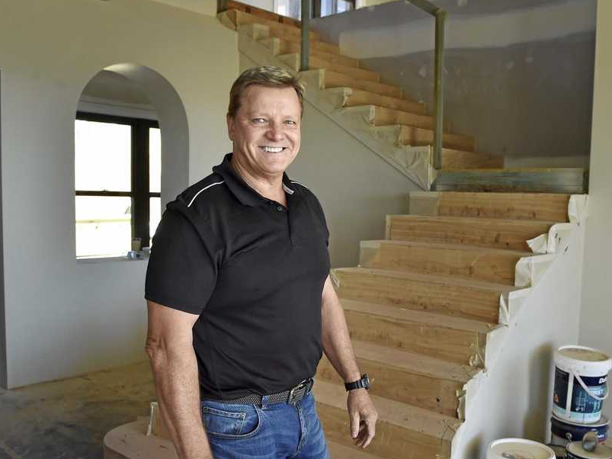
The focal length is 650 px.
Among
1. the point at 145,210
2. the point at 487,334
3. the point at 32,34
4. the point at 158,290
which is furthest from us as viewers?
the point at 145,210

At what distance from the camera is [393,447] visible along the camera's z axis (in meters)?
2.68

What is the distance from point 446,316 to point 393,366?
0.40 meters

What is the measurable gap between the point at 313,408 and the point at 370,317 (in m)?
1.57

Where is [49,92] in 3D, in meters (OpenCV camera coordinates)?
(-1.67, -0.89, 4.32)

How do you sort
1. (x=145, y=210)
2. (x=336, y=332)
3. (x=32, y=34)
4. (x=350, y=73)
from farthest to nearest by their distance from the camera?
(x=145, y=210) → (x=350, y=73) → (x=32, y=34) → (x=336, y=332)

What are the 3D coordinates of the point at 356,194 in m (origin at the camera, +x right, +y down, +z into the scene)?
(0.36, -0.25, 4.60)

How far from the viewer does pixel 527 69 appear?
16.1 ft

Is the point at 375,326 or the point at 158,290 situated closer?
the point at 158,290

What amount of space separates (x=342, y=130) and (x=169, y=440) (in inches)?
98.8

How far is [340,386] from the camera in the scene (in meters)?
3.09

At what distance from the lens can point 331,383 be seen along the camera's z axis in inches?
123

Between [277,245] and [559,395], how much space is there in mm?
2015

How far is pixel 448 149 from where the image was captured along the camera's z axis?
4425mm

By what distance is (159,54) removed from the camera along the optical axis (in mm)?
4838

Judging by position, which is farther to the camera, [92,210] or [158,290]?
[92,210]

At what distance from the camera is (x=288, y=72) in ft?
5.01

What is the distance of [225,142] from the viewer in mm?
5230

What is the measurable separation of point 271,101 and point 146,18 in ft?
12.2

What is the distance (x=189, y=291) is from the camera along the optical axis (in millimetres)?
1310

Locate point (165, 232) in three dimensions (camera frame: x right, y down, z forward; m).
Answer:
(-0.29, 0.01, 1.35)

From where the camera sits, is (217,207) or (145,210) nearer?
(217,207)

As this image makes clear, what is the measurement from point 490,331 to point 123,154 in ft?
22.2
